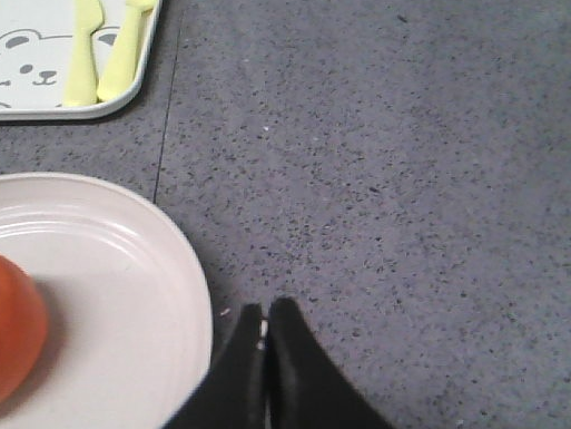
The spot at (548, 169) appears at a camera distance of 31.5 cm.
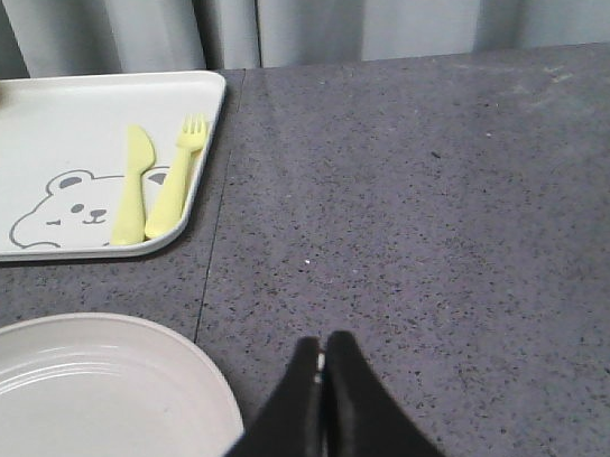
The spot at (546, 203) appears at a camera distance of 38.5 cm.
